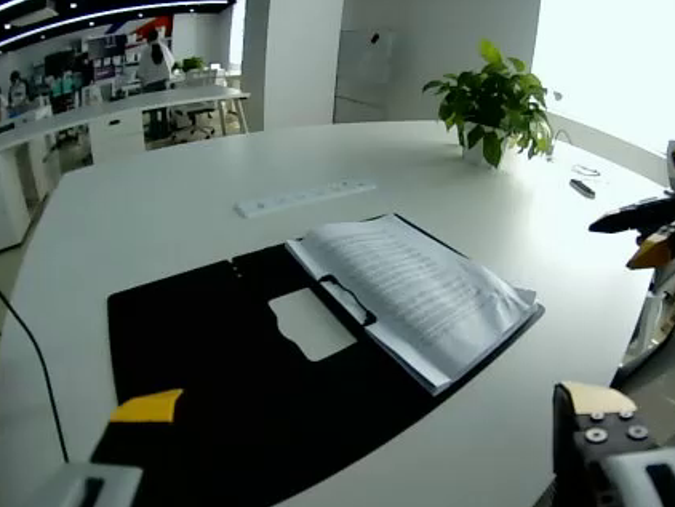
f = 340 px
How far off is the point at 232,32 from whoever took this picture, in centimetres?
approx. 564.3 centimetres
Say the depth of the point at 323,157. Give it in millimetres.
approx. 879 millimetres
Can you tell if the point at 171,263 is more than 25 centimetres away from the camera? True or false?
true
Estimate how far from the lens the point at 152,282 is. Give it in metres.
approx. 0.408 metres
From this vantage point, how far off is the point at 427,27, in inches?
approx. 102.0 inches
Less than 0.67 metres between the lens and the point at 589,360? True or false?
true
